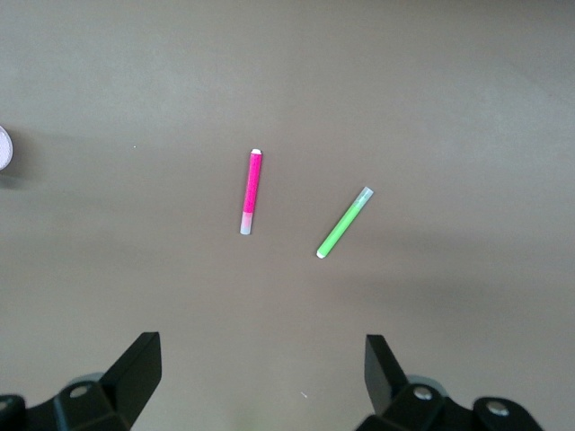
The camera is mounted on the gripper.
Input: With pixel x growing to the right, is the x of the magenta pen at (x=252, y=192) minus the x of the lime green pen at (x=344, y=224) positive or negative?
(1) negative
(2) positive
Output: 1
Input: If one person said the magenta pen at (x=252, y=192) is left of the lime green pen at (x=344, y=224) and another said the lime green pen at (x=344, y=224) is left of the magenta pen at (x=252, y=192), which claim would be wrong, the second claim or the first claim?
(1) the second claim
(2) the first claim
Output: 1
